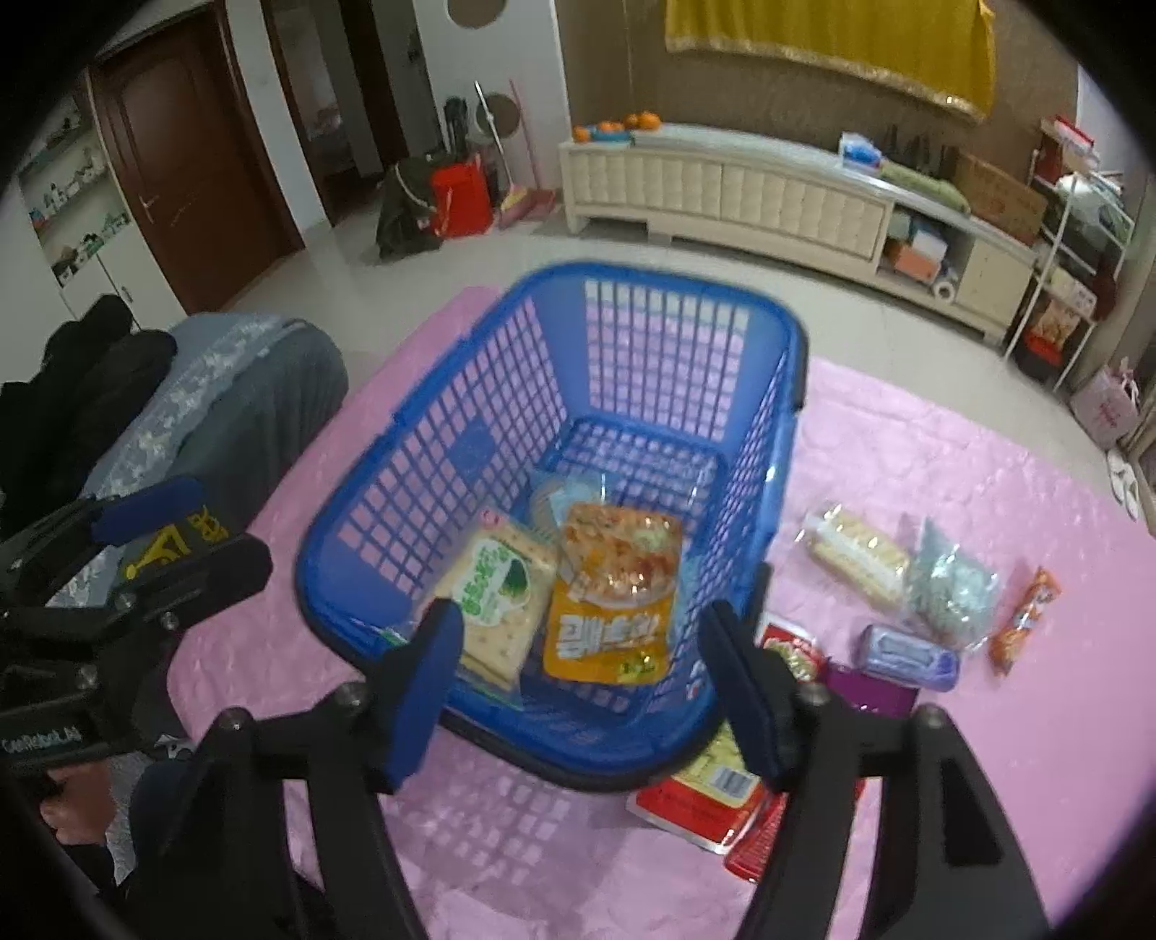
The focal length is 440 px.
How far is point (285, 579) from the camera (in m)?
0.289
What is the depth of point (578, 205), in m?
1.381
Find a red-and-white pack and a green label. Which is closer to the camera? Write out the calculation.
Red-and-white pack: pixel (716, 796), depth ≈ 18.7 cm
Green label: pixel (499, 586), depth ≈ 21.0 cm
Comparison: 18.7 < 21.0
Answer: red-and-white pack
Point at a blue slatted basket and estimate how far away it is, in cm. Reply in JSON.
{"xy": [405, 500], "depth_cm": 20.9}
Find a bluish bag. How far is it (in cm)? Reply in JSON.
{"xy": [954, 586], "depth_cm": 20.1}
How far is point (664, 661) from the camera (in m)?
0.196
